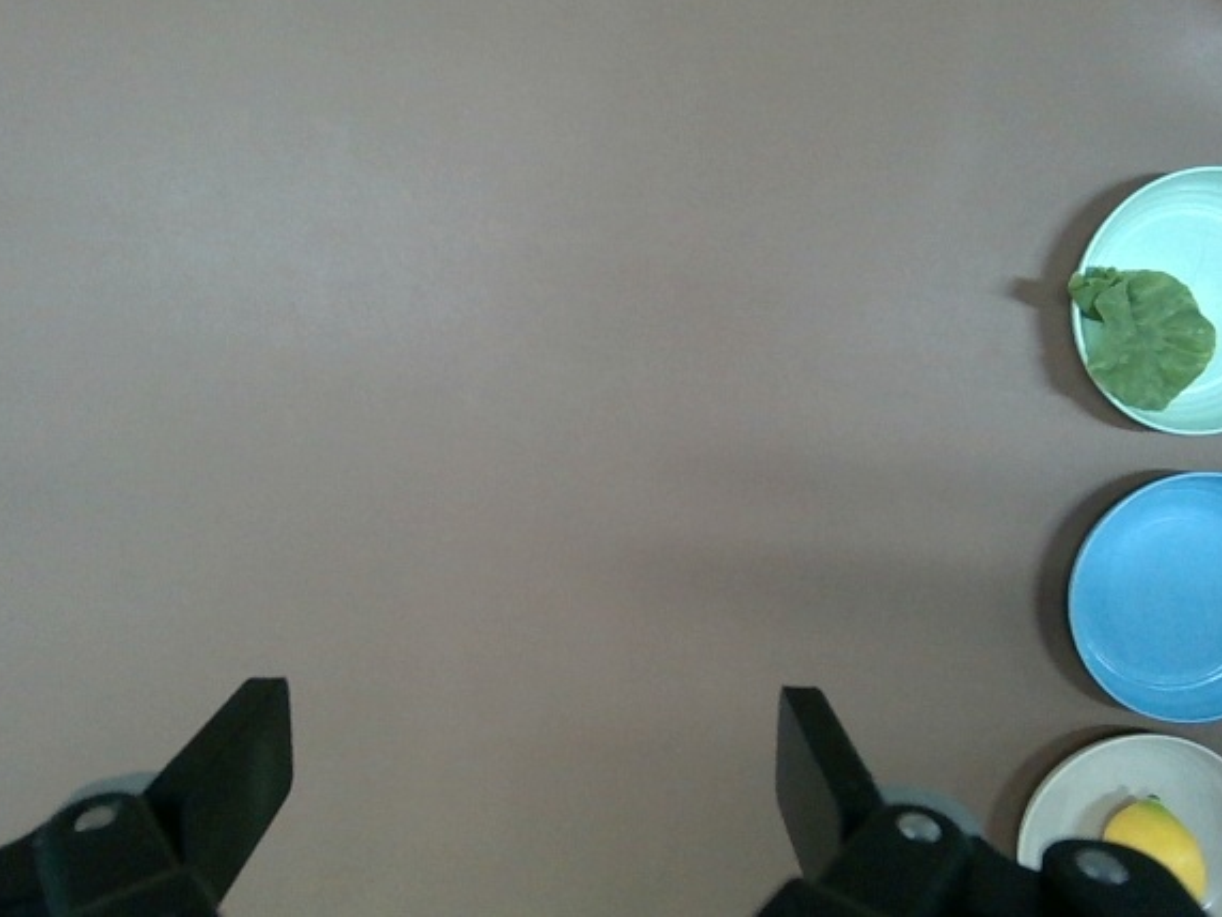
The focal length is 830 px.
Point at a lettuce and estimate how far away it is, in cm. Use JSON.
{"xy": [1146, 336], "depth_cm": 61.9}
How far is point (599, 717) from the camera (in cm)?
65.1
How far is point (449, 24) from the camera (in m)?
0.603
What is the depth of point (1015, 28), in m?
0.613
